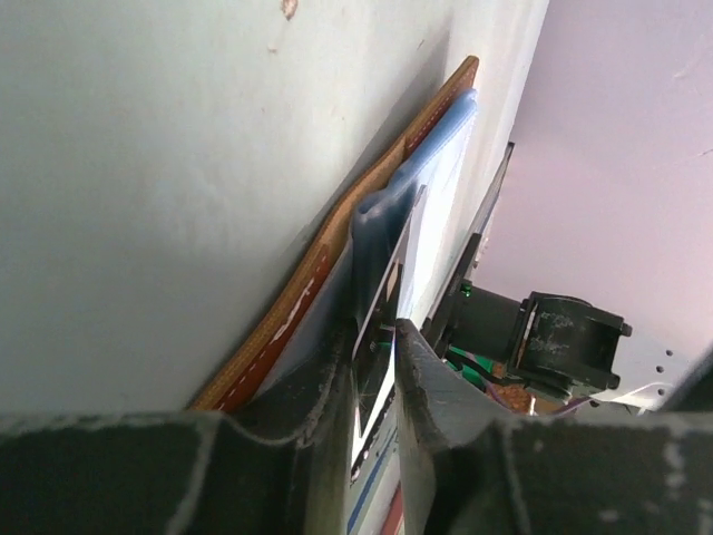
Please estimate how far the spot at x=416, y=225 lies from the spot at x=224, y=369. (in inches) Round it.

4in

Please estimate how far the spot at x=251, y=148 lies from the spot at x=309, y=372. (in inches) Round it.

2in

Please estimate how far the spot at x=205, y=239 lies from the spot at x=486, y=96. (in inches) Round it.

10in

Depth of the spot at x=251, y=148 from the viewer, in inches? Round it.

3in

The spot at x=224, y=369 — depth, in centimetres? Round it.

9cm

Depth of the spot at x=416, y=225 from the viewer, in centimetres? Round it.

16cm

